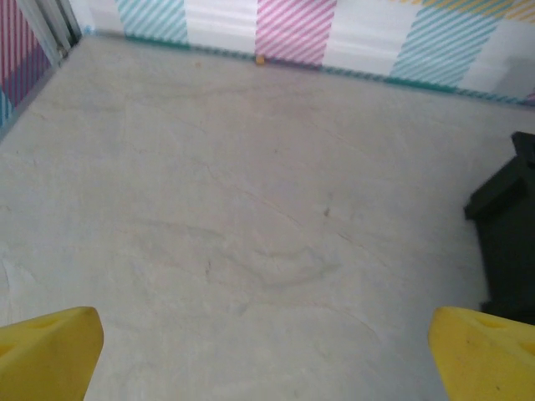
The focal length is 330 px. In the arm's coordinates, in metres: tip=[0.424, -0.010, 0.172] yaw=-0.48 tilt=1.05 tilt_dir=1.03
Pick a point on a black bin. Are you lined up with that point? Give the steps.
Black bin: at (500, 208)
Going straight down, the gripper lands at: (243, 381)
Error right in the image ≈ 0.206 m
Error up in the image ≈ 0.121 m
Image right, in the arm's axes = (cos(yaw), sin(yaw)) = (cos(-0.48), sin(-0.48)) = (0.887, -0.462)
Image up, in the arm's axes = (-sin(yaw), cos(yaw)) = (0.462, 0.887)
Move = error right × image right + error up × image up = 0.206 × (0.887, -0.462) + 0.121 × (0.462, 0.887) = (0.239, 0.012) m
New position = tip + move = (0.424, -0.010) + (0.239, 0.012) = (0.663, 0.002) m
Distance to move = √(0.239² + 0.012²) = 0.239 m
Lined up (within 0.02 m)? 0.239 ≥ 0.02, so no
